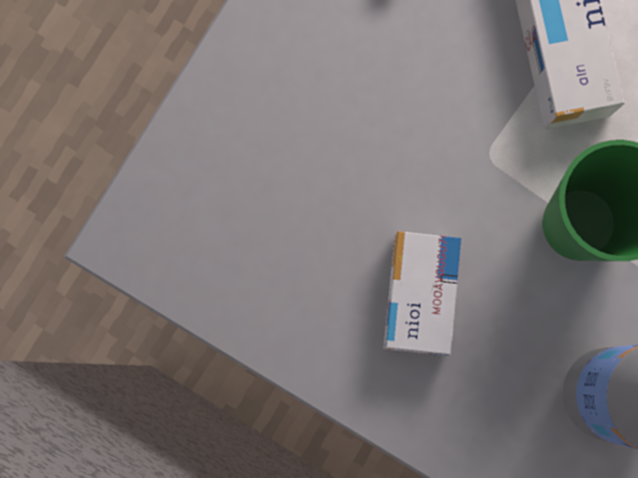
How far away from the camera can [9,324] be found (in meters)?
1.516

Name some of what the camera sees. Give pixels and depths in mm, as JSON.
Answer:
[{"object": "box", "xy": [422, 293], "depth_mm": 722}]

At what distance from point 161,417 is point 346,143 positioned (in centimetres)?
37.9

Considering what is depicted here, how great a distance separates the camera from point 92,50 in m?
1.558

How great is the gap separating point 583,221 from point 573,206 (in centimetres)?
1.2

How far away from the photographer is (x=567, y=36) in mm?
732

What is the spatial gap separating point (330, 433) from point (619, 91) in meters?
0.863

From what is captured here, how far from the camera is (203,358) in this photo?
4.956 ft

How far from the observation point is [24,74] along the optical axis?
61.20 inches

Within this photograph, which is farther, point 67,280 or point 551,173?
point 67,280

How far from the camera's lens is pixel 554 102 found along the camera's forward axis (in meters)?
0.727

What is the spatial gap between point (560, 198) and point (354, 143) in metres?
0.164

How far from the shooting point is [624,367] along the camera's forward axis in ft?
2.011

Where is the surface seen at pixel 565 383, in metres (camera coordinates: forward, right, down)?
(0.740, 0.159, 0.093)

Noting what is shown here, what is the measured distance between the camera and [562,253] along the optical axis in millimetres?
739

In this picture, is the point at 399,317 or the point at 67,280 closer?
the point at 399,317

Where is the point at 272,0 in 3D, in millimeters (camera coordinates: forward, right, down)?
(776, -31, -161)

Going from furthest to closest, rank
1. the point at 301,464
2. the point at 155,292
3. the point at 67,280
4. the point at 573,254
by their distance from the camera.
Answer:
the point at 67,280 > the point at 301,464 > the point at 155,292 > the point at 573,254
